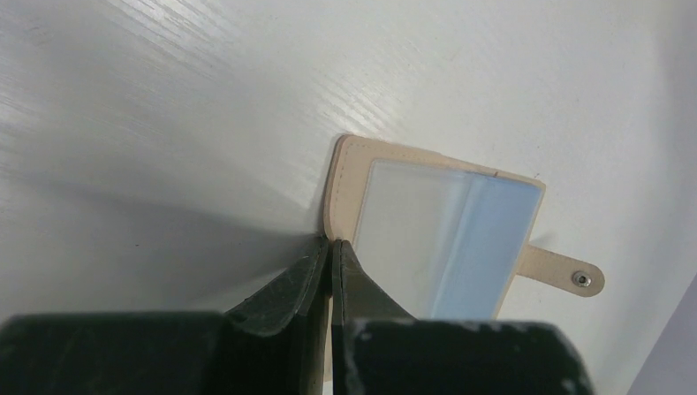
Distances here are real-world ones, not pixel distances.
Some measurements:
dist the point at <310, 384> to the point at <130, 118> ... 0.081 m
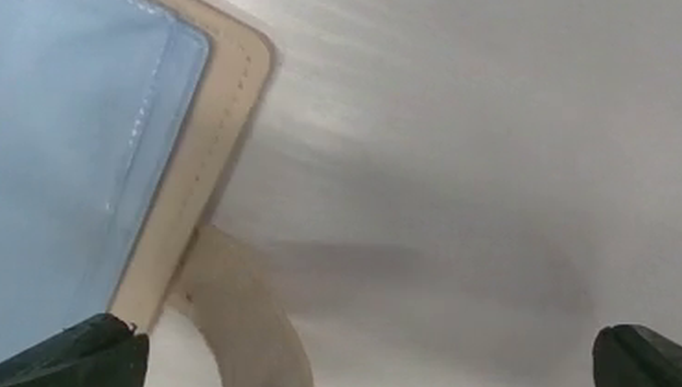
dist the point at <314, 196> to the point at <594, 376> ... 0.070 m
